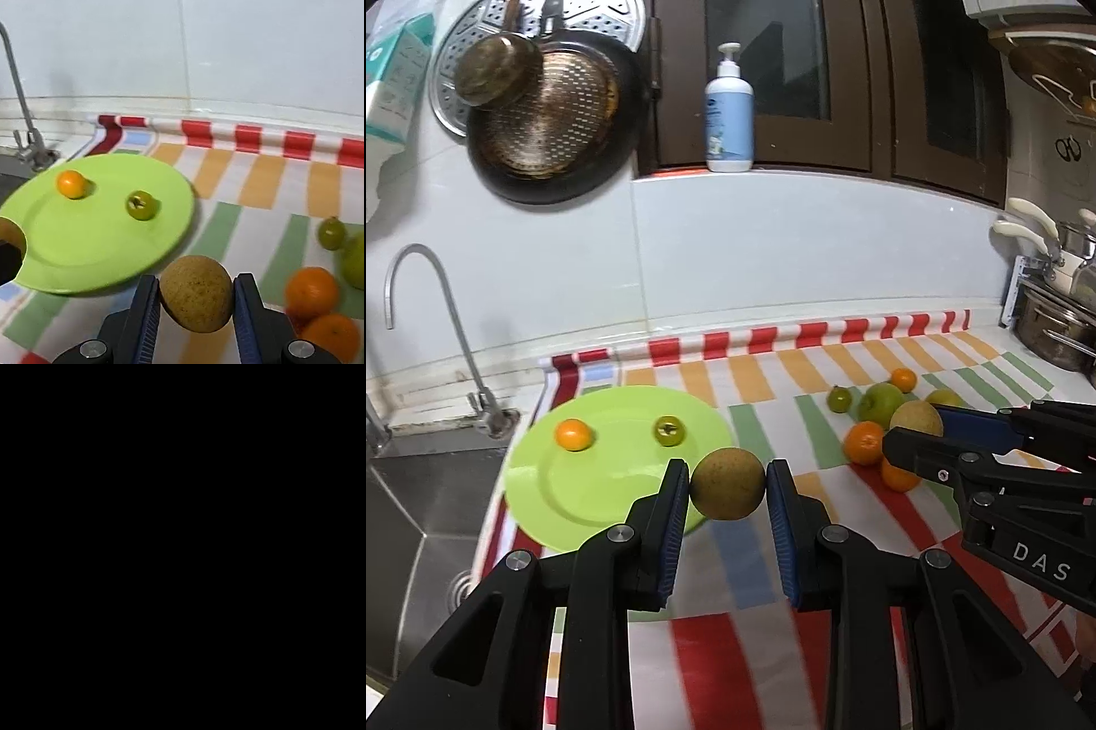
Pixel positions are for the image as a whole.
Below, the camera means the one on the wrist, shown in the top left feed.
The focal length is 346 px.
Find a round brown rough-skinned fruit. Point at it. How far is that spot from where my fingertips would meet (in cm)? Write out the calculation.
Where the fingertips would meet: pixel (198, 286), depth ≈ 12.9 cm
Round brown rough-skinned fruit: pixel (197, 294), depth ≈ 10.8 cm
Forward = object depth - fingertip depth = 10.8 - 12.9 = -2.1 cm
Right of the fingertips ≈ -0.1 cm
Down from the fingertips ≈ -0.3 cm
Straight-line distance = √(forward² + right² + down²) = √((-2.1)² + (-0.1)² + (-0.3)²) = 2.1 cm
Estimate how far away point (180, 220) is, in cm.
32.7
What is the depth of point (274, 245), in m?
0.314
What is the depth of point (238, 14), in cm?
37.0
